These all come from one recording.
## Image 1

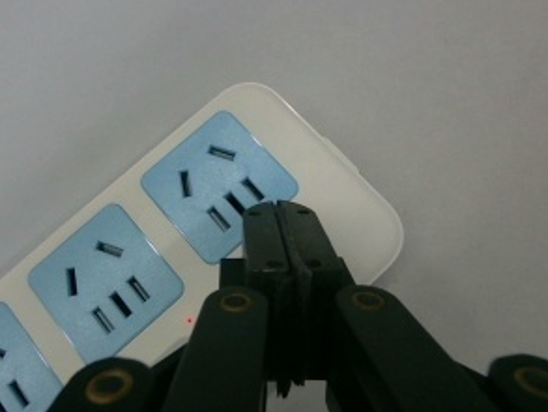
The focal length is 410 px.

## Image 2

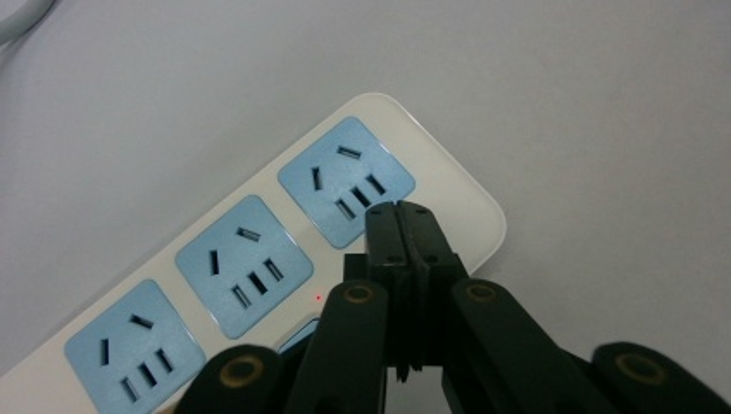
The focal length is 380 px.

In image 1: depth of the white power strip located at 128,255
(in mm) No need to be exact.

113

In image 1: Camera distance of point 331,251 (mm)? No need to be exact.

82

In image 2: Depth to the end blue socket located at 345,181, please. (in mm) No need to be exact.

125

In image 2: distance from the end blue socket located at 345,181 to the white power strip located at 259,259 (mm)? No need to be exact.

38

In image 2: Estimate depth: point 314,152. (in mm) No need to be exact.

128

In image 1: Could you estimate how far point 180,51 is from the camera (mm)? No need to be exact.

163

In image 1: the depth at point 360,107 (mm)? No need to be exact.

157

